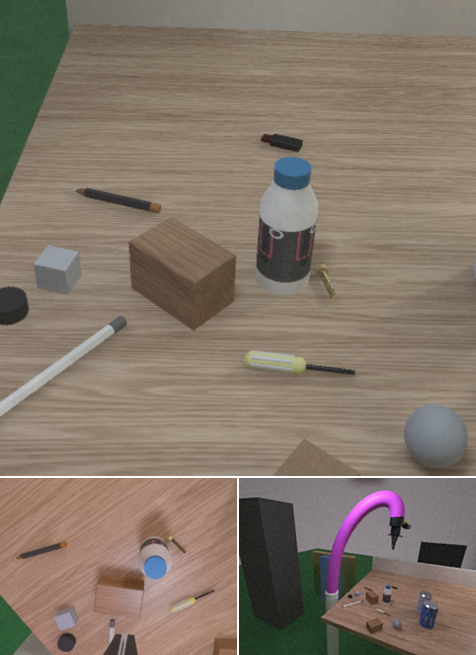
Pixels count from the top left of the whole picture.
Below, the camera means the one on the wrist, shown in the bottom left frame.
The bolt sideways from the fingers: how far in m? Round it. right: 0.06 m
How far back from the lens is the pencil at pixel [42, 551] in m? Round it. around 0.46 m
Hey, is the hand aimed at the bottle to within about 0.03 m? yes
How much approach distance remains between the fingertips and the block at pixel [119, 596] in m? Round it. around 0.29 m
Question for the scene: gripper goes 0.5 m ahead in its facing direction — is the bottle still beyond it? no
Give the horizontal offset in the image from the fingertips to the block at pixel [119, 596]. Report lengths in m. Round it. left: 0.04 m
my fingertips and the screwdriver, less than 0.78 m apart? yes
